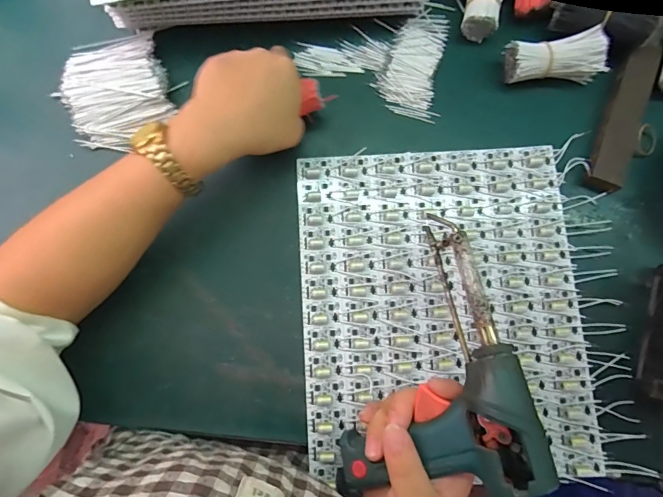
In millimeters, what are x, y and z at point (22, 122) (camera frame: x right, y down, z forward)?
(-306, -124, 396)

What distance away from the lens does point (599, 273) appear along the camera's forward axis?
1.175 feet

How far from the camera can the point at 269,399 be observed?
34.3 cm

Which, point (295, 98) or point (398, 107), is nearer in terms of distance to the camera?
point (295, 98)

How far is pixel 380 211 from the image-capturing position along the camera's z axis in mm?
367

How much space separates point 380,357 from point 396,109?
0.234 metres

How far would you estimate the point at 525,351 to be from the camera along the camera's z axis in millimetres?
348

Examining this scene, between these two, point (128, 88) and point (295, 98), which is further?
point (128, 88)

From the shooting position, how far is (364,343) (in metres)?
0.341

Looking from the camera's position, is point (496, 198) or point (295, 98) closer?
point (295, 98)

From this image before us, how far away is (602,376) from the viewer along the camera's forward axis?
1.125 feet

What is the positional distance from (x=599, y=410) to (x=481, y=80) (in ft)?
1.053

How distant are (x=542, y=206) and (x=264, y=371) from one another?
29.3cm

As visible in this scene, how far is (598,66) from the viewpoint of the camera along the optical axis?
1.217 feet

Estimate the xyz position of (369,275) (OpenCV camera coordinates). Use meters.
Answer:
(0.034, 0.024, 0.357)

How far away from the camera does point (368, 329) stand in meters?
0.348

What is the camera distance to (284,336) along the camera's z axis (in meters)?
0.350

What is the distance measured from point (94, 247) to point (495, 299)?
0.326 metres

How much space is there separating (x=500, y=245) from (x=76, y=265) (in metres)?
0.344

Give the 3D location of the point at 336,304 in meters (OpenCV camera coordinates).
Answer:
(0.004, 0.050, 0.352)

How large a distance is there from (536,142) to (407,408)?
0.277m
